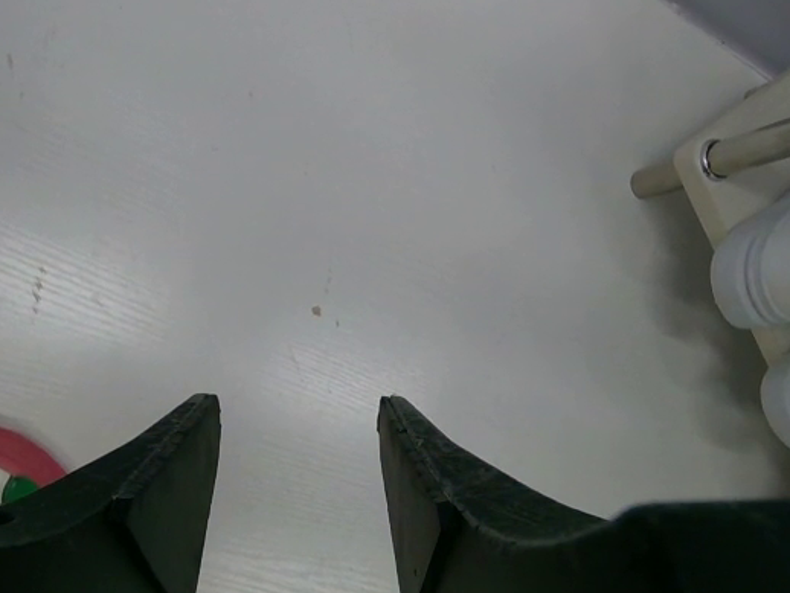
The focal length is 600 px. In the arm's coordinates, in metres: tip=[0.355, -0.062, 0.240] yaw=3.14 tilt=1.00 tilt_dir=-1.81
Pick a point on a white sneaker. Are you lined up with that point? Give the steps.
White sneaker: at (760, 262)
Spot straight below the gripper: (186, 393)
Gap right in the image ~ 0.357 m
Gap up in the image ~ 0.081 m
Image right, in the arm's axes = (cos(yaw), sin(yaw)) = (cos(3.14), sin(3.14)) = (-1.000, 0.002)
Image up, in the arm's axes = (-sin(yaw), cos(yaw)) = (-0.002, -1.000)
Move = gap right * image right + gap up * image up = 0.357 * (-1.000, 0.002) + 0.081 * (-0.002, -1.000) = (-0.357, -0.080) m
New position = tip + move = (0.355, -0.062) + (-0.357, -0.080) = (-0.002, -0.142) m
Length of the move = sqrt((-0.357)**2 + (-0.080)**2) = 0.366 m
Lined up (within 0.02 m)? 0.366 >= 0.02, so no
